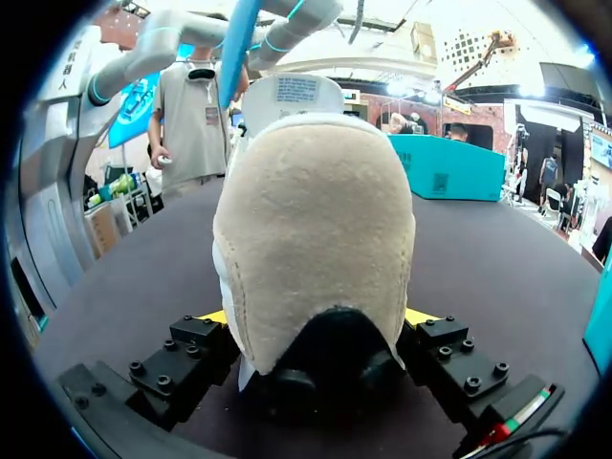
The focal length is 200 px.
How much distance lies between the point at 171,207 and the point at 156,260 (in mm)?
297

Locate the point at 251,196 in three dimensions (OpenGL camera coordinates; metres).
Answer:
(-0.019, 0.011, -0.055)

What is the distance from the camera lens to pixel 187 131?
0.68 metres

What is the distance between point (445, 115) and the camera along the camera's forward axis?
4581mm

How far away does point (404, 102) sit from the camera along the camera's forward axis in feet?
16.76

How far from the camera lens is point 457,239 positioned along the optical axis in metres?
0.23

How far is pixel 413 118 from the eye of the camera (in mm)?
3843

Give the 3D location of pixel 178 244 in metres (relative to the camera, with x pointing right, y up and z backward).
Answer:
(-0.205, -0.013, -0.240)

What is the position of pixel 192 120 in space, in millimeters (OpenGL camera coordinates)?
(-587, 532, -678)

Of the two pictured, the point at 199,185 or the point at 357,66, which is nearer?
the point at 199,185

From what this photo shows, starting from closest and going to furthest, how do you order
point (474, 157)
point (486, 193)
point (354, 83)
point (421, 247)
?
point (421, 247) < point (474, 157) < point (486, 193) < point (354, 83)

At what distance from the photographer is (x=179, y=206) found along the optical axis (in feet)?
1.36

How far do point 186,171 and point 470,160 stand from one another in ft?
3.46

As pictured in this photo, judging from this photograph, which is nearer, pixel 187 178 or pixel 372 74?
pixel 187 178

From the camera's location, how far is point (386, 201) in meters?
0.06

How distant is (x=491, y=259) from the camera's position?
0.18 m

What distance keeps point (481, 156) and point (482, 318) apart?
0.45 metres

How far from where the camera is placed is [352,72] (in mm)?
5104

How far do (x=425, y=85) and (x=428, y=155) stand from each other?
6.96 m

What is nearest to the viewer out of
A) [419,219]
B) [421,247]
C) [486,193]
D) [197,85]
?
[421,247]

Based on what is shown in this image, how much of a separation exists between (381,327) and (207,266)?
0.20 meters

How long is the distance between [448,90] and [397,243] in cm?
722.6

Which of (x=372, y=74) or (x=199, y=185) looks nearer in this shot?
(x=199, y=185)
